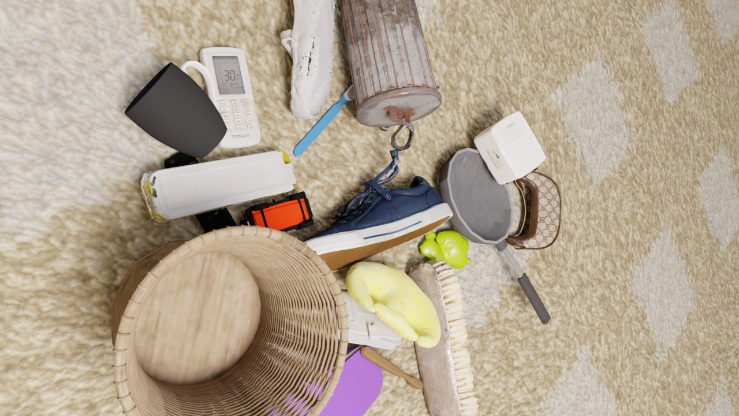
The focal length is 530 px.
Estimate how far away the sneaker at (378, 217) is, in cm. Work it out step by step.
Edges: (330, 269), (424, 178)
Actual size across the view: about 19.7 cm
Apparent size = sqrt((424 - 330)^2 + (269 - 178)^2) = 131 px
Distance from the camera = focal length * actual size / apparent size = 530 * 19.7 / 131 = 79.7 cm
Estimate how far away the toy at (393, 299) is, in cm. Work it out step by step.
Edges: (351, 267), (440, 335)
Actual size across the view: about 16.7 cm
Apparent size = sqrt((440 - 351)^2 + (335 - 267)^2) = 112 px
Distance from the camera = focal length * actual size / apparent size = 530 * 16.7 / 112 = 79.0 cm
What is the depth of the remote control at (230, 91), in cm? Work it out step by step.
Edges: (219, 46), (244, 147)
Actual size across the view: about 14.1 cm
Apparent size = sqrt((244 - 219)^2 + (147 - 46)^2) = 104 px
Distance from the camera = focal length * actual size / apparent size = 530 * 14.1 / 104 = 71.9 cm
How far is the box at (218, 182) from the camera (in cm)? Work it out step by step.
Edges: (143, 198), (292, 166)
Actual size across the view: about 19.5 cm
Apparent size = sqrt((292 - 143)^2 + (198 - 166)^2) = 152 px
Distance from the camera = focal length * actual size / apparent size = 530 * 19.5 / 152 = 68.0 cm
